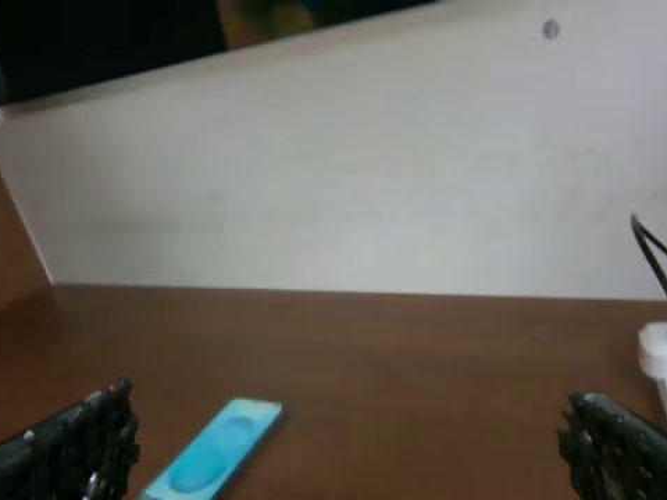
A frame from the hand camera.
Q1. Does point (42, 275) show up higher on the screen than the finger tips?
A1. Yes

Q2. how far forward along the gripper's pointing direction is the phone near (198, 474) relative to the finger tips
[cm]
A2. 20 centimeters

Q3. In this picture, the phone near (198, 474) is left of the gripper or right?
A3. Left

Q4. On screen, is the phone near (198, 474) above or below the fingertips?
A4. Below

